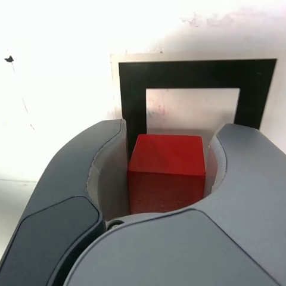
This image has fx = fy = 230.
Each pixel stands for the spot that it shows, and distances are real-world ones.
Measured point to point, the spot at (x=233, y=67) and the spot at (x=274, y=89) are 31 mm apart.
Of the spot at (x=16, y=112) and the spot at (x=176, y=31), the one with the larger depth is the spot at (x=16, y=112).
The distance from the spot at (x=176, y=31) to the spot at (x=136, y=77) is 38 mm.
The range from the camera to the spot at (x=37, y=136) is 192 mm.
